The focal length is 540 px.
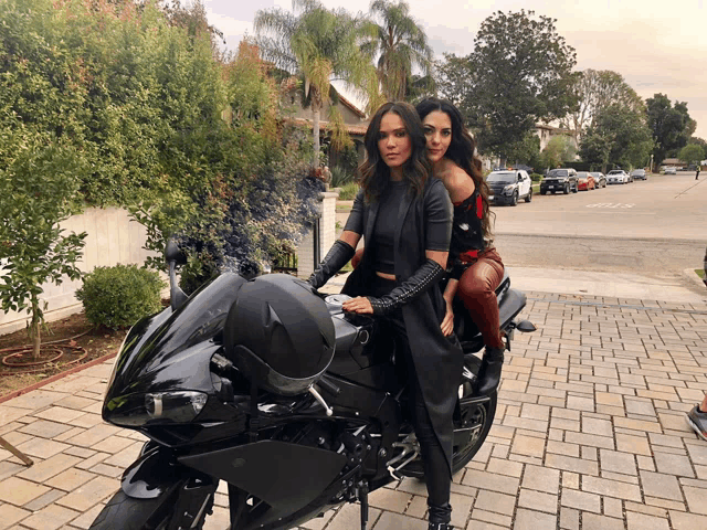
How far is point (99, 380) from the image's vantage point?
4.58 m

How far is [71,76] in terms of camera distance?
19.7 feet

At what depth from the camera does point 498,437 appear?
147 inches

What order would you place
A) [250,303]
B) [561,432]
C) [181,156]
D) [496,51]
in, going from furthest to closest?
[496,51] → [181,156] → [561,432] → [250,303]

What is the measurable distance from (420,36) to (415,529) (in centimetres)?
3161

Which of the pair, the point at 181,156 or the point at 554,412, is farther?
the point at 181,156

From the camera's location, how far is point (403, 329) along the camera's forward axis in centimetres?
228

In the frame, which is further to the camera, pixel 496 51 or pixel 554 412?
pixel 496 51

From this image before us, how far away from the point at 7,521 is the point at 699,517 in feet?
11.7

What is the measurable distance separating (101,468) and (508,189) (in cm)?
2371

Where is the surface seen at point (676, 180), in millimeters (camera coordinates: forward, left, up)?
(58094, -34915, 9131)

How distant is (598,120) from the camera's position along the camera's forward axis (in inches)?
2375

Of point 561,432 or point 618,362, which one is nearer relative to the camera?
point 561,432

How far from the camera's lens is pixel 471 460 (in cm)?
336

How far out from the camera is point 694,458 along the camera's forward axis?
3436 millimetres

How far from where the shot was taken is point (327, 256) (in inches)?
102

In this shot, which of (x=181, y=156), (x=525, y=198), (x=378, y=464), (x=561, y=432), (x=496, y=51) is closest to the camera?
(x=378, y=464)

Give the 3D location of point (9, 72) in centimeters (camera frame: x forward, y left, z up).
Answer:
(552, 353, 198)

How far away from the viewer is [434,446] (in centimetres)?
238

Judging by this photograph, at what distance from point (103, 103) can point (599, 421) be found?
613cm

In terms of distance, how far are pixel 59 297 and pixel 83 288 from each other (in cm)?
69

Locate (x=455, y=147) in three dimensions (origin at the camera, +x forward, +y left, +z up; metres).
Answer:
(2.70, -0.51, 0.59)

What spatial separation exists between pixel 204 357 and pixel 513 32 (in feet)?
135
